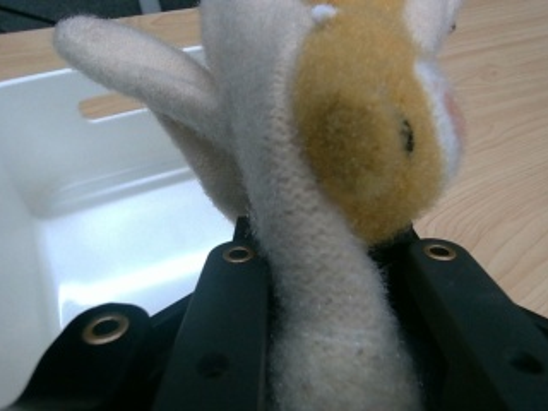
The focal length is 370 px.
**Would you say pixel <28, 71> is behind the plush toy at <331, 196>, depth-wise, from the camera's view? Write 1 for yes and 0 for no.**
1

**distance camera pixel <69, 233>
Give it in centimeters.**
25.9

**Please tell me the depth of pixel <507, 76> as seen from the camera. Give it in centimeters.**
42.6

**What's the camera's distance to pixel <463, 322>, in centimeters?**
5.7

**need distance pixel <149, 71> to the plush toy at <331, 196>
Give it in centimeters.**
5.8

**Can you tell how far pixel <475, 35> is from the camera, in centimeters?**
46.2

